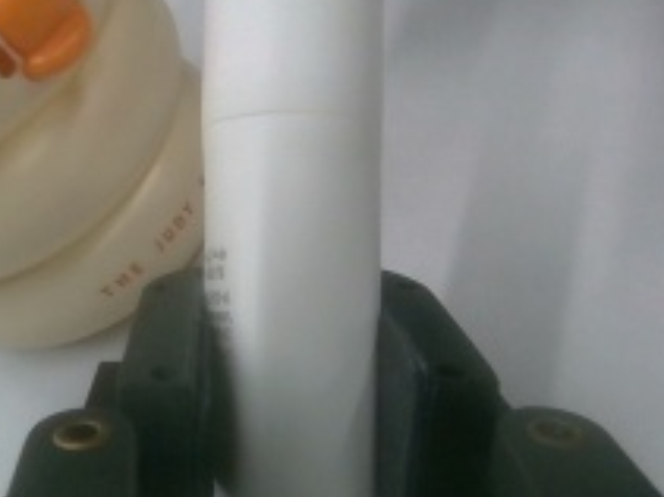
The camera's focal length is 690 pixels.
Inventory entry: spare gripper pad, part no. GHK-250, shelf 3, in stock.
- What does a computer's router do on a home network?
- It passes data between the devices on the home network and the internet.
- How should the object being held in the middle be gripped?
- Grip it gently but evenly from both sides so it doesn't get dented or slip.
- i need the depth for the tube at <297, 250>
Round it.
- About 0.09 m
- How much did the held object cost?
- The photo can't tell me that.
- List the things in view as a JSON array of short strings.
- ["white tube", "rounded cream object with red lettering", "orange piece", "dark gripper jaws", "white surface"]
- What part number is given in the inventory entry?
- GHK-250
